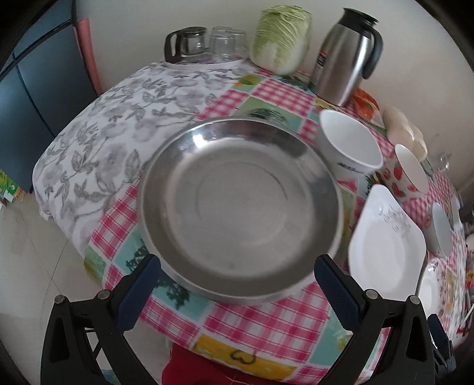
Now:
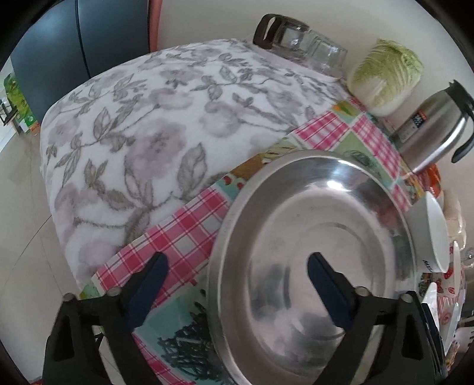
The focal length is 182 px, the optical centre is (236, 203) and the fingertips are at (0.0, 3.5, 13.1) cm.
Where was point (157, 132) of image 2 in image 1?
[110, 153]
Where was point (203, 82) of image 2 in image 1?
[132, 110]
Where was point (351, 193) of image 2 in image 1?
[244, 139]
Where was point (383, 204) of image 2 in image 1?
[275, 135]
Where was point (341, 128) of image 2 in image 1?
[239, 98]
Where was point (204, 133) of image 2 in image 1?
[136, 142]
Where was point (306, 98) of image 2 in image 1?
[209, 88]
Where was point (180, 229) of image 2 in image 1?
[130, 197]
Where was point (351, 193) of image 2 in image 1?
[244, 138]
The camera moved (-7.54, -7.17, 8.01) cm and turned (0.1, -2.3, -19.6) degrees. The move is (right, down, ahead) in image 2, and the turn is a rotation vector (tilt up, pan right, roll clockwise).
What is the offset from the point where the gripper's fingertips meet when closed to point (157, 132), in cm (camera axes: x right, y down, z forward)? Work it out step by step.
Match in image 1: (110, 153)
Lens distortion: too large to triangulate
Depth by eye: about 16.5 cm
Right of the camera: about -8.1 cm
Down from the camera: about -7.3 cm
From the fingertips = (right, down, depth) - fingertips = (-8.1, -7.3, 16.5) - (0.0, 3.5, 13.1) = (-8.1, -10.8, 3.4) cm
Would closing now pinch that exact spot? no
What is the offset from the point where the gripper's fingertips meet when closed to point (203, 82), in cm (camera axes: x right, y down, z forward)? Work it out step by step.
Match in image 1: (132, 110)
Lens distortion: too large to triangulate
Depth by eye: about 21.5 cm
Right of the camera: about -4.7 cm
Down from the camera: about -17.2 cm
From the fingertips = (right, down, depth) - fingertips = (-4.7, -17.2, 21.5) - (0.0, 3.5, 13.1) = (-4.7, -20.7, 8.4) cm
Would closing now pinch that exact spot? no
